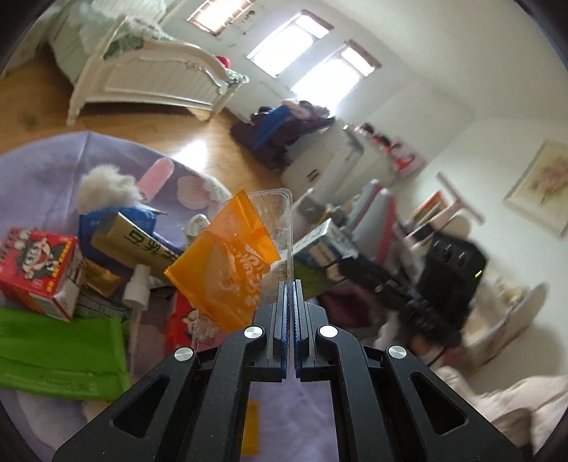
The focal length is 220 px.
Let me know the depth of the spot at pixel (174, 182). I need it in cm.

Roughly 25.7 cm.

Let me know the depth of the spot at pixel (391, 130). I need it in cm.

Roughly 242.8 cm.

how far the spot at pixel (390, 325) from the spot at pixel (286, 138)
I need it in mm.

Roughly 2601 mm.

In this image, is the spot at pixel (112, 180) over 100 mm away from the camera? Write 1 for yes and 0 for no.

1

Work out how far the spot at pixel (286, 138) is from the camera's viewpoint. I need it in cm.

Roughly 246.2 cm.

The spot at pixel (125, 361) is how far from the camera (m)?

Roughly 0.100 m.

